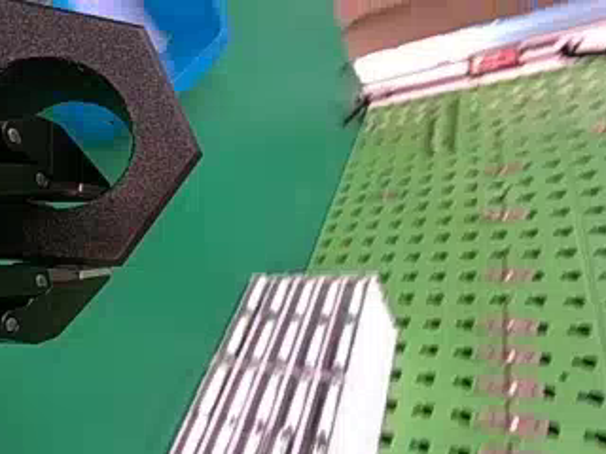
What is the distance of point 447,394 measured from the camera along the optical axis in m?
0.60

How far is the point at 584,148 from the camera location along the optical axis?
0.86 meters

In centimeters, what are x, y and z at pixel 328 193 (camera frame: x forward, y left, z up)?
(101.8, -6.1, 8.2)

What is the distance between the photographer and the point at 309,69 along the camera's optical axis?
0.98 metres

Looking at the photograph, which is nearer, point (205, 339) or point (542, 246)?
point (205, 339)

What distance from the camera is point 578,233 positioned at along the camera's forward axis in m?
0.71

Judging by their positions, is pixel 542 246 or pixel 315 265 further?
pixel 315 265

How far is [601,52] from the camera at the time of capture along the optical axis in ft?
3.04

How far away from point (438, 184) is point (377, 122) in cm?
39.6

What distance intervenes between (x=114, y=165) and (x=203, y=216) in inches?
6.53

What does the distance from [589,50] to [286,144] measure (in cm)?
69.3

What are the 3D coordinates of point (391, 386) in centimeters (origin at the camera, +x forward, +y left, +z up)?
(63.0, -13.3, -24.4)

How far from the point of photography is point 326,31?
1.09 metres

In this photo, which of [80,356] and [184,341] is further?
[184,341]

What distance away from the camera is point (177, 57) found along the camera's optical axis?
1.605 ft

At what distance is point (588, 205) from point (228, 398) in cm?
69.2

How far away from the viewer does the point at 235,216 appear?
68.3 cm

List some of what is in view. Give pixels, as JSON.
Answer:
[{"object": "black hexagonal nut", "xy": [165, 142]}]
